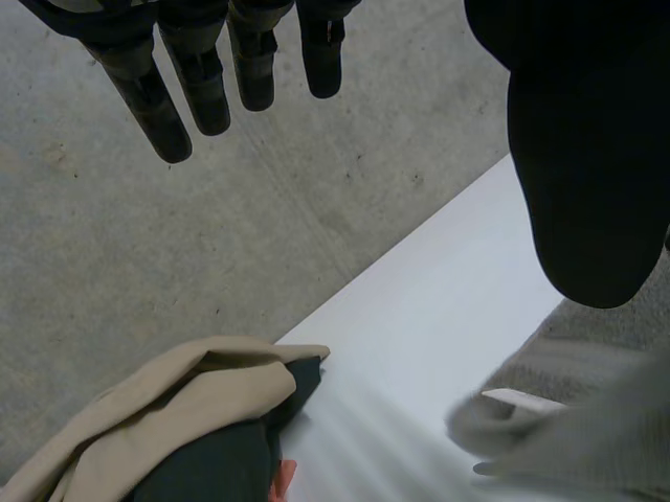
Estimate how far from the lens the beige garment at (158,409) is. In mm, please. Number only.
348
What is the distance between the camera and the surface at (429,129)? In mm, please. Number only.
765
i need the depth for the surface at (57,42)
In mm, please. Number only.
552
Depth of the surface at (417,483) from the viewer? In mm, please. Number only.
275
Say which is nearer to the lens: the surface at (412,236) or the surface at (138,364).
surface at (138,364)
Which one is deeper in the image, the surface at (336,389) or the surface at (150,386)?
surface at (336,389)
